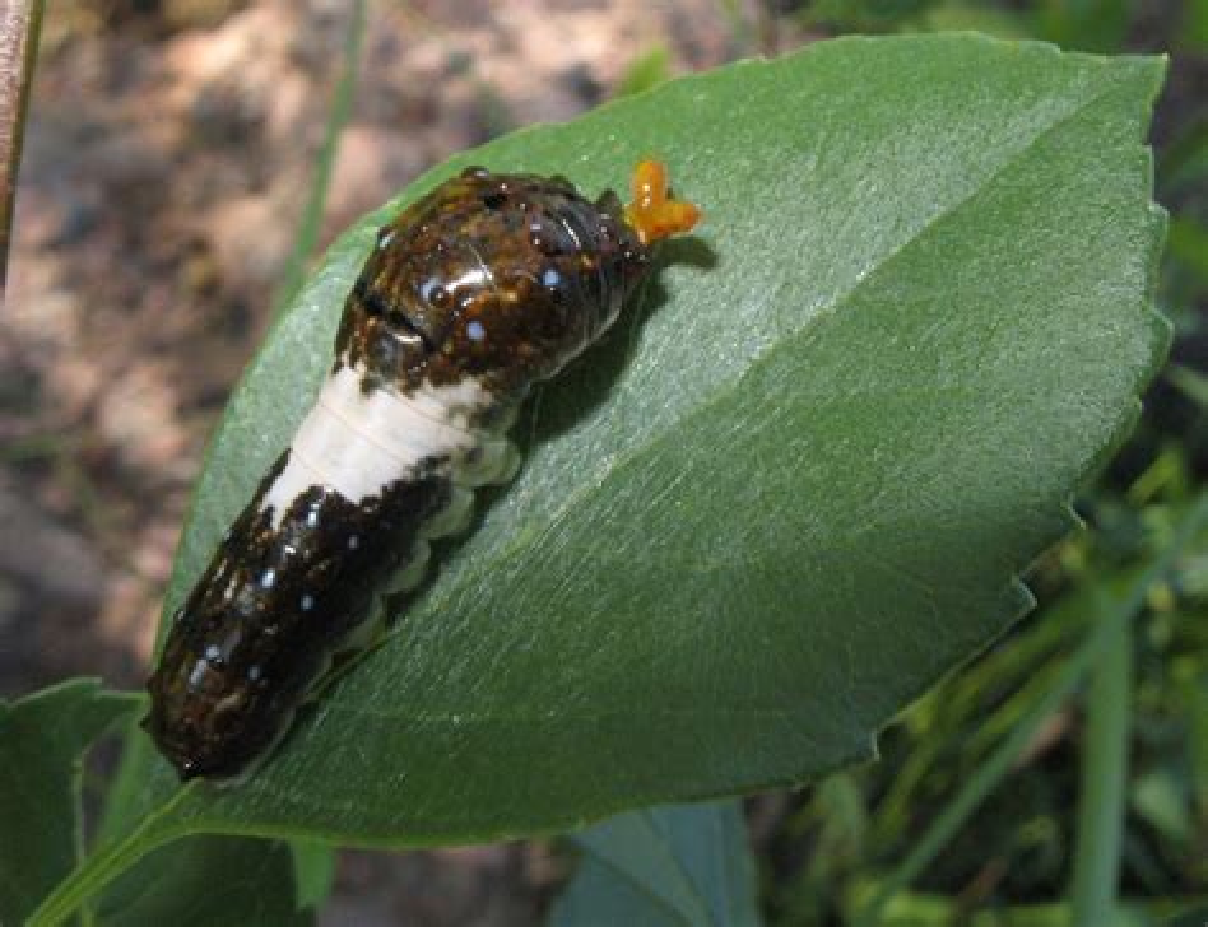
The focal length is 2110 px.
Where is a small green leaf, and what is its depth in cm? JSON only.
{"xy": [742, 449], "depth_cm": 11.3}
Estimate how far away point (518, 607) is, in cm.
11.6
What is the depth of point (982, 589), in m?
0.11
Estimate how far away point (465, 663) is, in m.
0.12
